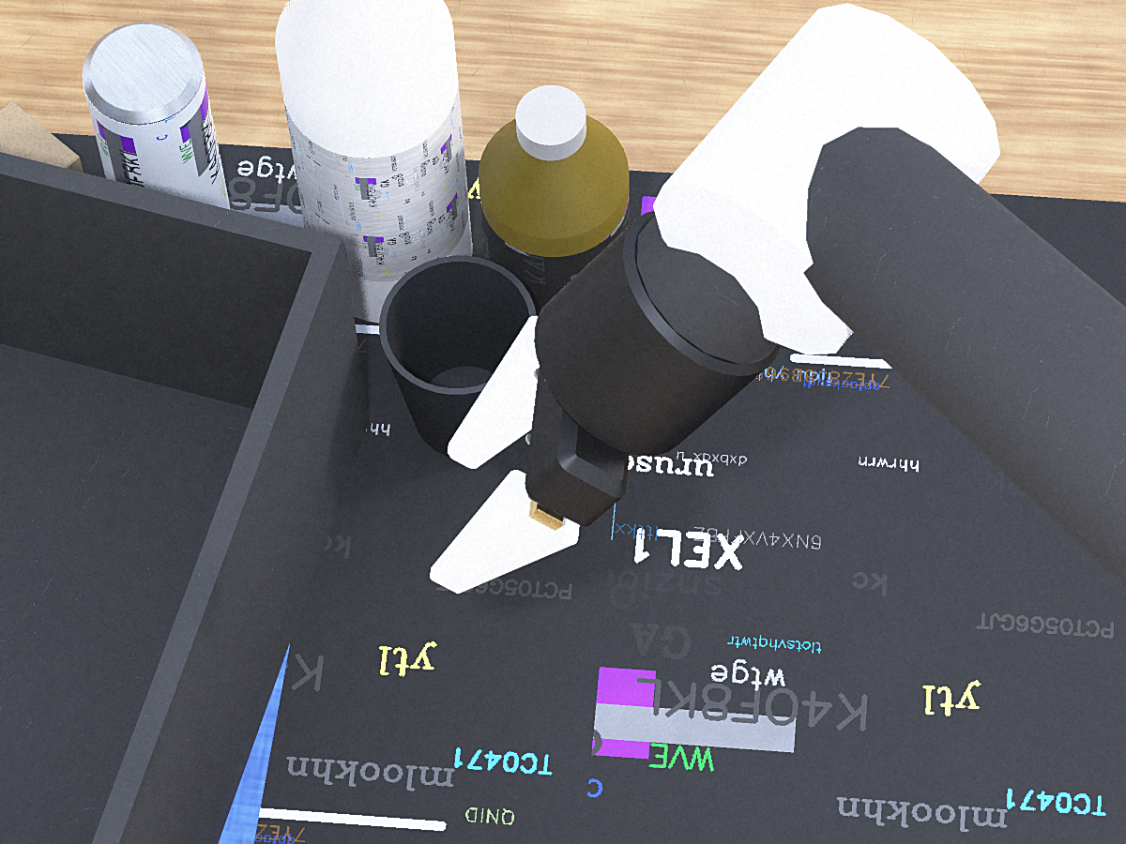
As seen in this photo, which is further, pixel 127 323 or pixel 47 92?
pixel 47 92

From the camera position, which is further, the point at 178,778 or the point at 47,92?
the point at 47,92

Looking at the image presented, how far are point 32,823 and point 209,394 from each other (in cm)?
21.9

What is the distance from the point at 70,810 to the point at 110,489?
0.509ft

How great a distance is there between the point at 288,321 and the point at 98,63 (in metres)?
0.178

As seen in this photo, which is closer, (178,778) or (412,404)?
(178,778)

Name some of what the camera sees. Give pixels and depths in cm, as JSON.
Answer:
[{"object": "bottle", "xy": [552, 191], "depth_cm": 173.5}, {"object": "cup", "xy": [450, 338], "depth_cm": 182.3}]

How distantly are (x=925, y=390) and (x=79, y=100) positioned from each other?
4.894ft

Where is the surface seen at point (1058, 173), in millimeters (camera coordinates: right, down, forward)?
(330, -165, 2674)

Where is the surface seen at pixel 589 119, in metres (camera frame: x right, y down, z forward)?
(0.012, -0.132, 1.761)

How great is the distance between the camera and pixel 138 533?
5.935 ft

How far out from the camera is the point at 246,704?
1.729 metres

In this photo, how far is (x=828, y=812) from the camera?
5.722 feet

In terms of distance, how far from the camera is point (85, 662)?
1.781 meters

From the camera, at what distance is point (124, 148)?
1.780 metres

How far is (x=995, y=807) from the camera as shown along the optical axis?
1.743 meters

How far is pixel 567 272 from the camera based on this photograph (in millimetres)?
1774

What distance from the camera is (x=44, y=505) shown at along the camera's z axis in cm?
181.6
